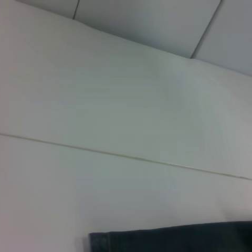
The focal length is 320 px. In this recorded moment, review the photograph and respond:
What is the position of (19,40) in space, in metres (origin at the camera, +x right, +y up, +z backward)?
(-0.205, 0.164, -0.607)

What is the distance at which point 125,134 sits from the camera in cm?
46.1

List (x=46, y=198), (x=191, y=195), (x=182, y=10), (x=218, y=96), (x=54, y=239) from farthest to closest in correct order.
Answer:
(x=182, y=10) → (x=218, y=96) → (x=191, y=195) → (x=46, y=198) → (x=54, y=239)

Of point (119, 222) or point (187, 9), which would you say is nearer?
point (119, 222)

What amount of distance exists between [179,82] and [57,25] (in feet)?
1.094

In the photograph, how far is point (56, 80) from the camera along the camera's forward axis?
525mm

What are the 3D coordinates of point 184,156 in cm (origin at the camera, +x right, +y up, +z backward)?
(8.6, -4.4, -47.5)

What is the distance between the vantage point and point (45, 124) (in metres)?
0.402

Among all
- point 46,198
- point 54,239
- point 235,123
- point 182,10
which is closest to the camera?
point 54,239

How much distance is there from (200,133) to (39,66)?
302 mm

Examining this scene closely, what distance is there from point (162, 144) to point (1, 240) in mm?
285

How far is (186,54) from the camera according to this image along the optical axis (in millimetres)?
1061

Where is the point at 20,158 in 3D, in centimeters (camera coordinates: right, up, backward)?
(-11.1, -3.4, -33.1)

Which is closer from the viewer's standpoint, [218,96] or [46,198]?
[46,198]

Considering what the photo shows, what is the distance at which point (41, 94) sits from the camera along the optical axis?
464mm

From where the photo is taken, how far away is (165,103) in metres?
0.626

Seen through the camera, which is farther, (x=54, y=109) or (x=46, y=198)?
(x=54, y=109)

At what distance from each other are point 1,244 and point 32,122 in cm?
18.1

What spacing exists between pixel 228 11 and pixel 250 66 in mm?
208

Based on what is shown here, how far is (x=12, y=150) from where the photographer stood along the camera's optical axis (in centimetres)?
33.7

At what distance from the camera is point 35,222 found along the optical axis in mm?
271

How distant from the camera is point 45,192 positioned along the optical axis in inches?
12.00

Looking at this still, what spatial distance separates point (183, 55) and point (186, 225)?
2.648 ft
